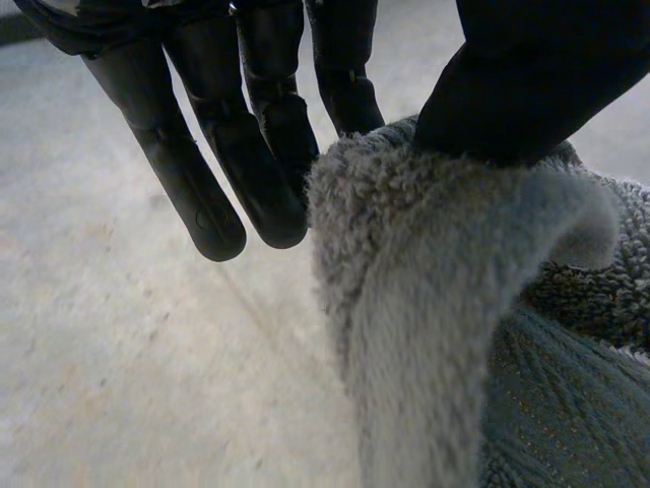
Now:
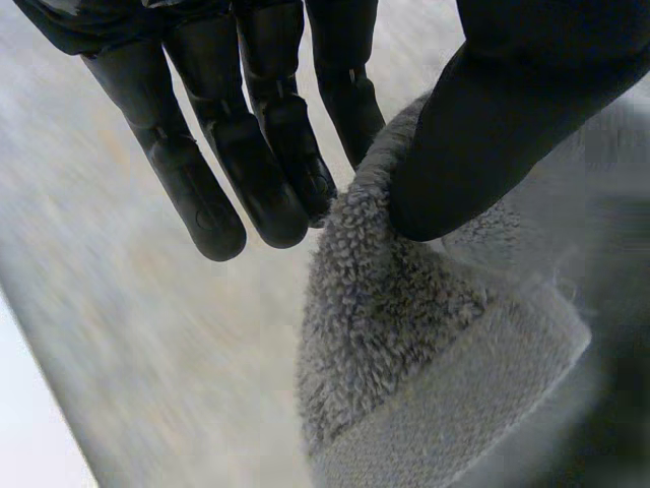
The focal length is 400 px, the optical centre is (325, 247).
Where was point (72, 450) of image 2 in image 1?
out of view
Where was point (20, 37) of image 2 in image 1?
[8, 382]
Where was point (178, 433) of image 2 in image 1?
out of view
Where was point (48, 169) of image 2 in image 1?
out of view
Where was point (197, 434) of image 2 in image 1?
out of view
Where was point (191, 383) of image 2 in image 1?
out of view
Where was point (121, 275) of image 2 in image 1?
out of view
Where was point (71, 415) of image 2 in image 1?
out of view
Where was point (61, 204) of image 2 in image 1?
out of view
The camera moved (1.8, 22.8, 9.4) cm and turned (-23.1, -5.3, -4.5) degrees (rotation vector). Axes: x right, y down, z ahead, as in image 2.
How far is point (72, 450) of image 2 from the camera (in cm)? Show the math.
Same point in image 1: out of view, so can't triangulate
Estimated depth ≈ 50.7 cm
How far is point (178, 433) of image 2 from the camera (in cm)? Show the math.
Same point in image 1: out of view, so can't triangulate
Estimated depth ≈ 52.3 cm
